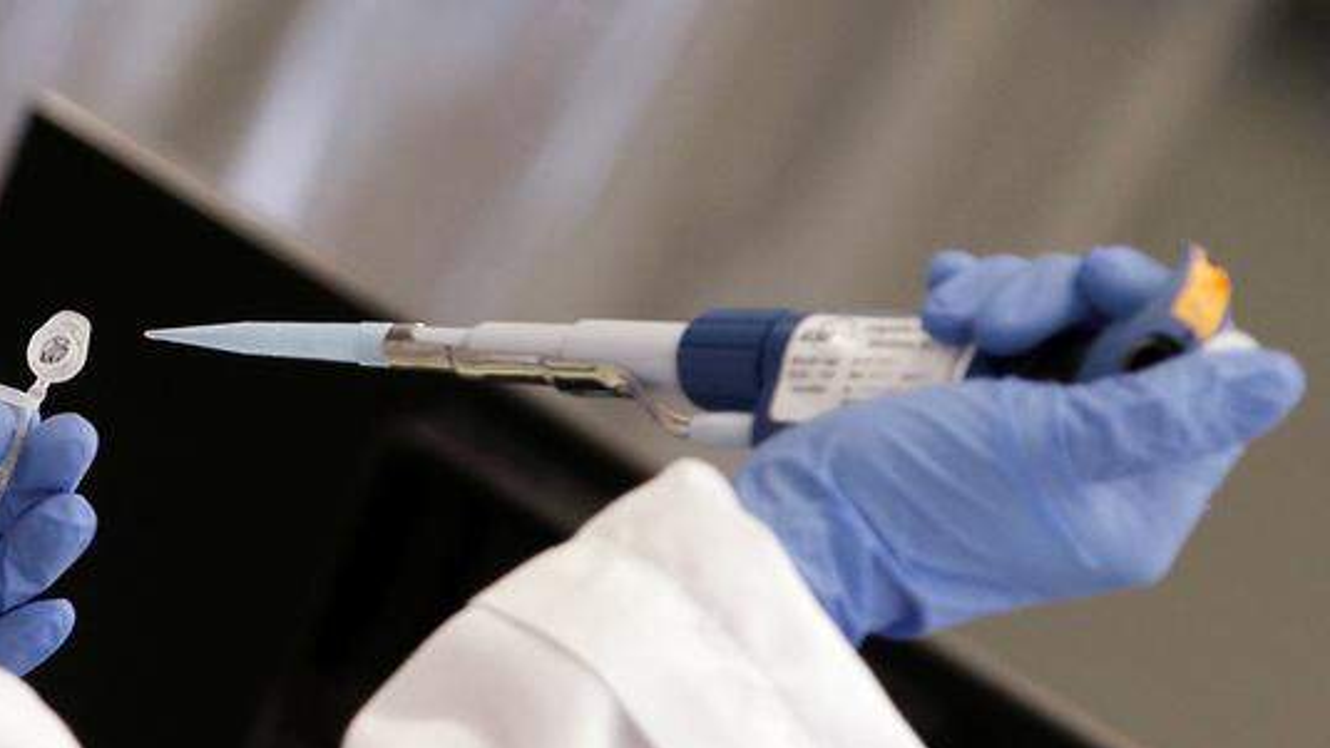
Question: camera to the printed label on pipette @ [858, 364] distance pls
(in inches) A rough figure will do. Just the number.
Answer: 32

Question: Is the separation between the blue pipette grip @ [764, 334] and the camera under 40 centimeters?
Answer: No.

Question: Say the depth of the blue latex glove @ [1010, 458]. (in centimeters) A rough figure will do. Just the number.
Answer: 78

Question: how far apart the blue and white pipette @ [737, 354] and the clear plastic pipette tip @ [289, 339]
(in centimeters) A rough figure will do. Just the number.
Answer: 19

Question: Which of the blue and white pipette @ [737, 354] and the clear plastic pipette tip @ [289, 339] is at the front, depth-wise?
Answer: blue and white pipette

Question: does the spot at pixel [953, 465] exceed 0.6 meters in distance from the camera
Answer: Yes.

